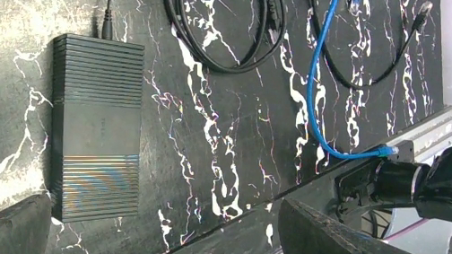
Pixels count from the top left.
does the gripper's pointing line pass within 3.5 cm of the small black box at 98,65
No
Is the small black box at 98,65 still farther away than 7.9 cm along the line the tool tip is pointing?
Yes
